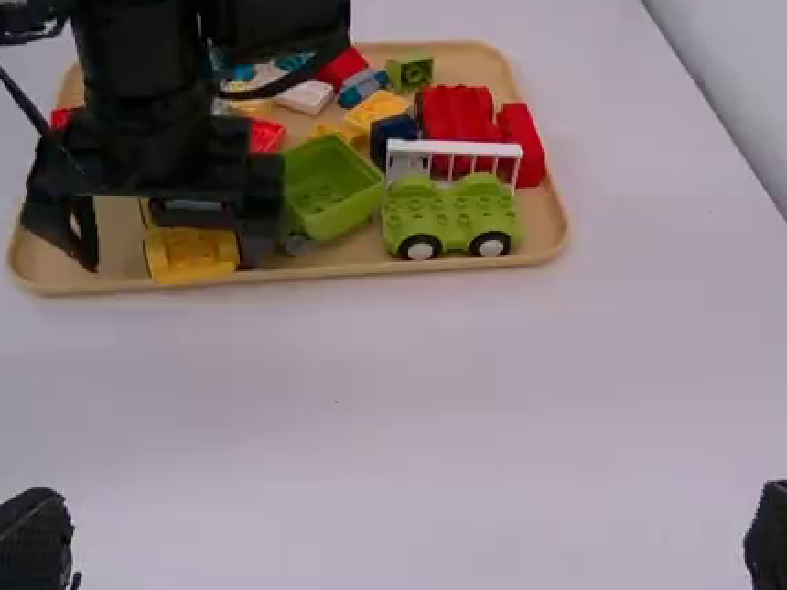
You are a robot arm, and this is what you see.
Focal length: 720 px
The distance between the lens and the smooth green box at (332, 187) is 49.9 cm.
From the fingertips, the distance to the white rail at (454, 149) comes to 43.1 cm.
With the gripper as reference, the smooth green box at (332, 187) sits to the left.
